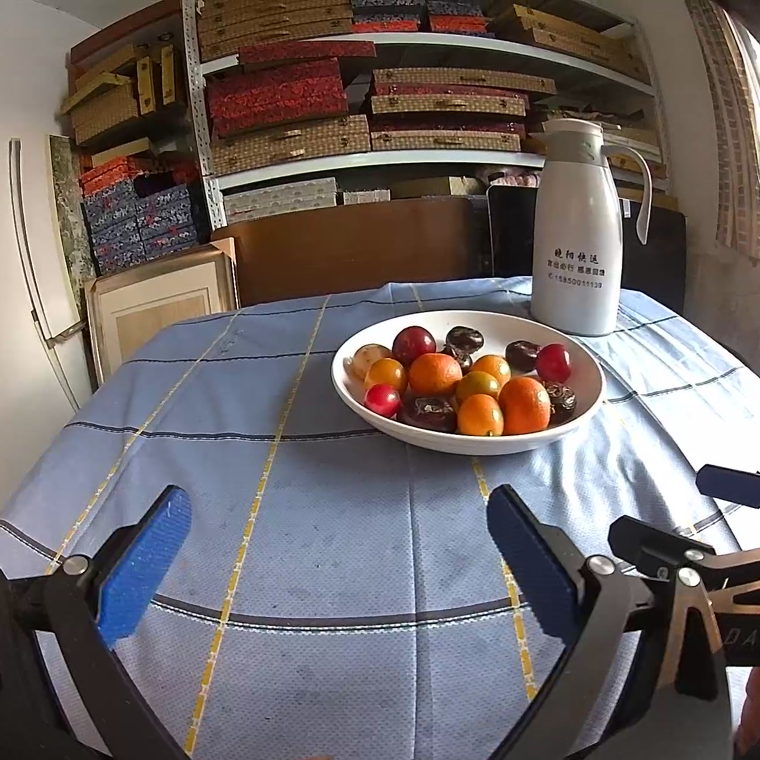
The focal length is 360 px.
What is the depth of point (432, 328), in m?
0.42
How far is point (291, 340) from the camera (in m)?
0.50
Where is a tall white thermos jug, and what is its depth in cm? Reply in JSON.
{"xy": [577, 219], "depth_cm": 35.2}
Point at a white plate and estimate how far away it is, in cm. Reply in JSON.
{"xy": [498, 328], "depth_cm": 40.2}
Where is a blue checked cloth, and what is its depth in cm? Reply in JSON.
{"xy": [371, 629], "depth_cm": 15.7}
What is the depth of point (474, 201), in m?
1.06
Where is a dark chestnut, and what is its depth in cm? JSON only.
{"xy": [466, 339], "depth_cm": 37.4}
